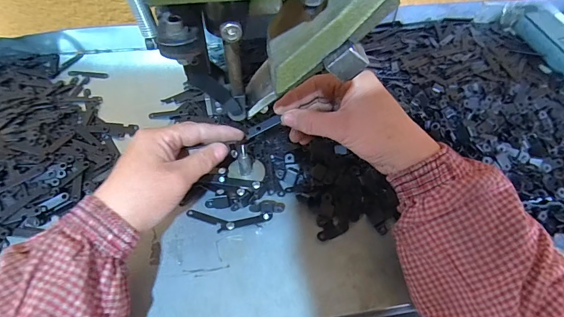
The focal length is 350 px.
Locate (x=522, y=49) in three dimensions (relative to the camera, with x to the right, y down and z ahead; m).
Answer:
(0.377, -0.171, 0.538)

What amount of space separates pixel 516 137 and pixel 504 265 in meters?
0.206

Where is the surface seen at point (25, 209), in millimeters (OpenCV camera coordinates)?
(-251, 50, 345)

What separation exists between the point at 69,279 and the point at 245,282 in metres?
0.146

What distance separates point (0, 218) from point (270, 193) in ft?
0.858

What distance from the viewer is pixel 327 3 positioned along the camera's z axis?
0.203 meters

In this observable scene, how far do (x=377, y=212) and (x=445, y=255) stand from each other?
9.2 cm

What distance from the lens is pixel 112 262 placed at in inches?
10.03

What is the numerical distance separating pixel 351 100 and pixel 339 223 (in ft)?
0.431

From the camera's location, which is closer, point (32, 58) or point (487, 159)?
point (487, 159)

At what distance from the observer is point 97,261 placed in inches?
9.61

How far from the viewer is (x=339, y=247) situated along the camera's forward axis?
13.51 inches

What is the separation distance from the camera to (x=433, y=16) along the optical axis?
1.775ft

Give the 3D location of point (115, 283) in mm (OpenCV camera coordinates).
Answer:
(-120, 90, 254)

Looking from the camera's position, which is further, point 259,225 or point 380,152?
point 259,225

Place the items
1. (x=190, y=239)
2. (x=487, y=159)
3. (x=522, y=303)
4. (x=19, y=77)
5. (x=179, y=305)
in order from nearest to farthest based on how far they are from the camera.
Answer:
(x=522, y=303), (x=179, y=305), (x=190, y=239), (x=487, y=159), (x=19, y=77)

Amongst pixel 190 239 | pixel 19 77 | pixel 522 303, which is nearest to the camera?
pixel 522 303

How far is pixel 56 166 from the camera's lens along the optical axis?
0.367 m

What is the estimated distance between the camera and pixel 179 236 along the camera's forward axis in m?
0.346

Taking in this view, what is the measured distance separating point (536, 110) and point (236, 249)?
0.402 metres

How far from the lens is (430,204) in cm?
26.9

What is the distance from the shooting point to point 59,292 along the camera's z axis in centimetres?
21.6

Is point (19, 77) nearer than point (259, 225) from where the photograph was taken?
No
